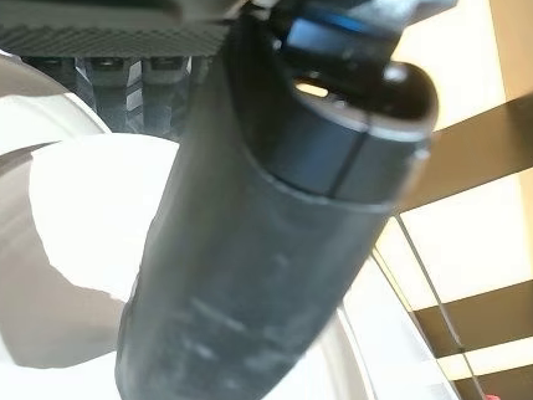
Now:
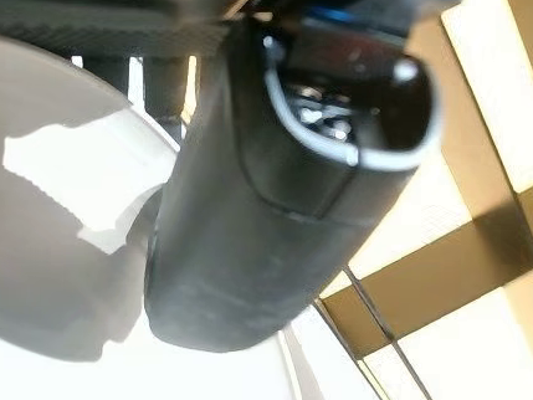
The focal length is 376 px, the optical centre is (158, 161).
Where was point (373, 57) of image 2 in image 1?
on the gripper
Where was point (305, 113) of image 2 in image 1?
moved
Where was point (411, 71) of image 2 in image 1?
on the gripper
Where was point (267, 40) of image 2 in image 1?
on the gripper
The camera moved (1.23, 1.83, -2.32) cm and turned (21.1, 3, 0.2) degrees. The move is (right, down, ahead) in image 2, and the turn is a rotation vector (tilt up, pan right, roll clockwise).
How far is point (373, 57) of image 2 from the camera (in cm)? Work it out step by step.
In image 1: it moves with the camera, so can't triangulate
Estimated depth: about 4.7 cm
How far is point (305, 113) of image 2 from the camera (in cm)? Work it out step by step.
In image 1: it moved, so can't triangulate
Estimated depth: about 4.7 cm
